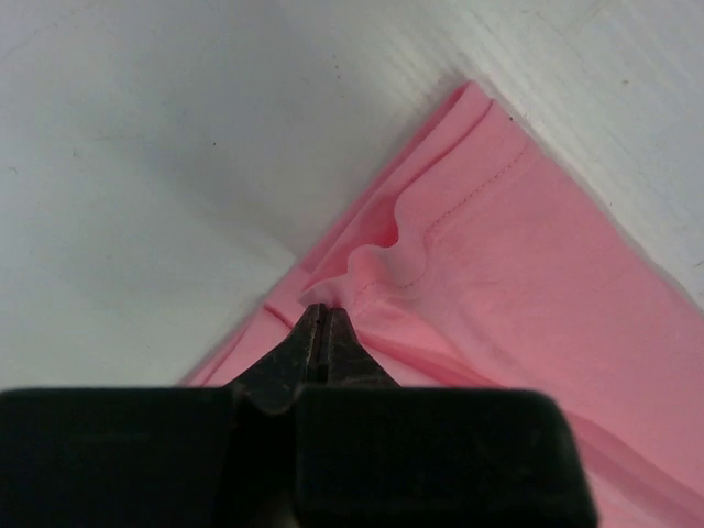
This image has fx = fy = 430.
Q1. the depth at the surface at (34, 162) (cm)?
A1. 15.4 centimetres.

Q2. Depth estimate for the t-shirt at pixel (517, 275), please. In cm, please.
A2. 16.3 centimetres.

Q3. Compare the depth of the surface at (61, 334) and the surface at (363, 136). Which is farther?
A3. The surface at (61, 334).

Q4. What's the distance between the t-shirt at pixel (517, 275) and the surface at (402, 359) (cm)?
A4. 5.7 centimetres.

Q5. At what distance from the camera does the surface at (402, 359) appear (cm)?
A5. 18.0 centimetres.

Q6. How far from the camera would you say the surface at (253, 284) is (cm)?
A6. 17.4 centimetres.

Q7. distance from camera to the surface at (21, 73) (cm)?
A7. 14.0 centimetres.

